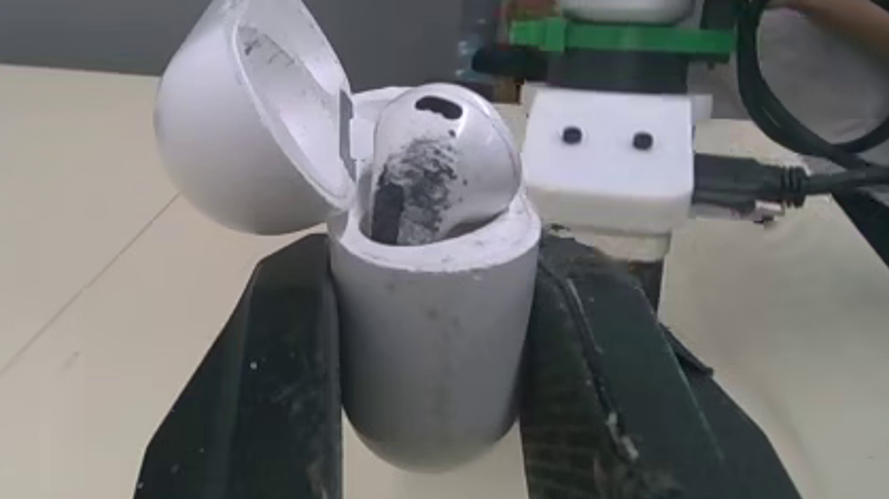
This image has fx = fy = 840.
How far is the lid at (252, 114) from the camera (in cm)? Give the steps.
True size ≈ 2.3 cm
Edges: (203, 16), (309, 226)
Apparent size = sqrt((309 - 203)^2 + (226 - 16)^2) = 235 px
Depth = focal length * true size / apparent size = 840 * 2.3 / 235 = 8.2 cm
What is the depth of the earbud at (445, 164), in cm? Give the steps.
True size ≈ 1.5 cm
Edges: (445, 85), (445, 238)
Apparent size = 238 - 85 = 153 px
Depth = focal length * true size / apparent size = 840 * 1.5 / 153 = 8.2 cm
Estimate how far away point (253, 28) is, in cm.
8.0
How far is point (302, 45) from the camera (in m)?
0.086
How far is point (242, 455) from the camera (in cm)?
6.1
